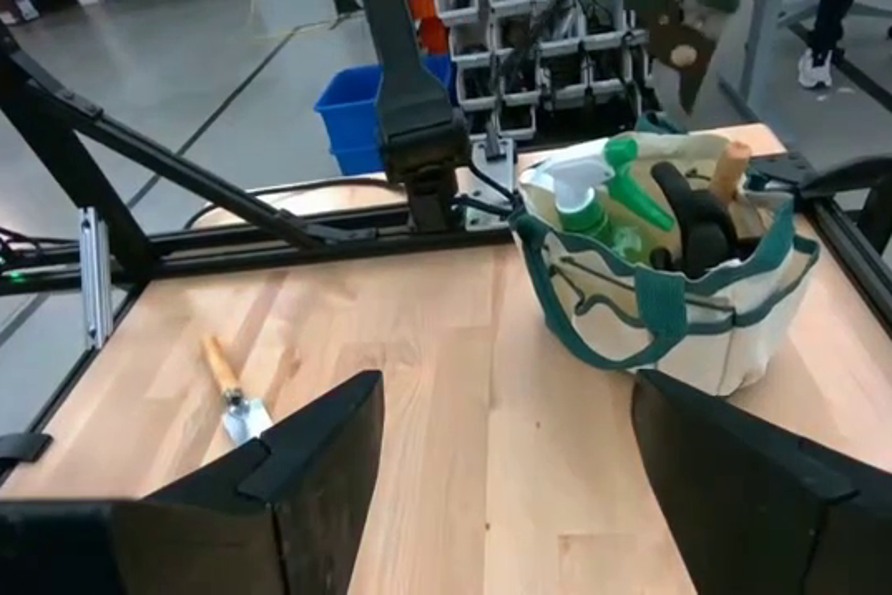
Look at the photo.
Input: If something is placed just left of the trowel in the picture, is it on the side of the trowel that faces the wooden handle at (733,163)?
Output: no
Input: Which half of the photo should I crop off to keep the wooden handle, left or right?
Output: left
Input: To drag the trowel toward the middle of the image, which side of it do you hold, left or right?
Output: right
